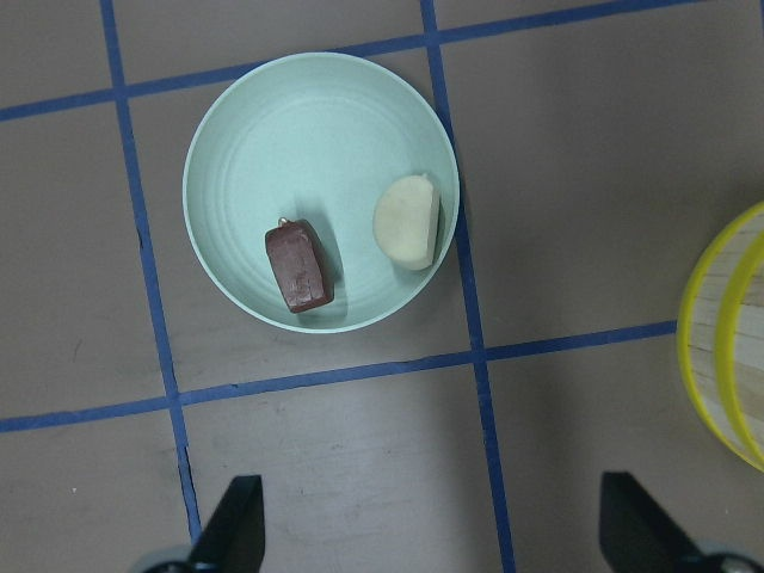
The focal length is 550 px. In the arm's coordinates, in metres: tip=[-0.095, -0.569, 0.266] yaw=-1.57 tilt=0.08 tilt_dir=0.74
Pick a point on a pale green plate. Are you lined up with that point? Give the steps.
Pale green plate: pixel (308, 137)
Spot straight below the gripper: (419, 346)
Gap right in the picture ≈ -0.083 m
Gap up in the picture ≈ 0.160 m
Picture right, in the arm's axes = (cos(yaw), sin(yaw)) = (cos(-1.57), sin(-1.57)) = (0.001, -1.000)
Picture up, in the arm's axes = (-sin(yaw), cos(yaw)) = (1.000, 0.001)
Move = gap right × picture right + gap up × picture up = -0.083 × (0.001, -1.000) + 0.160 × (1.000, 0.001) = (0.160, 0.083) m
Goal = tip + move = (-0.095, -0.569) + (0.160, 0.083) = (0.065, -0.486) m
Distance to move = √(0.160² + 0.083²) = 0.180 m
Lined up (within 0.02 m)? 0.180 ≥ 0.02, so no
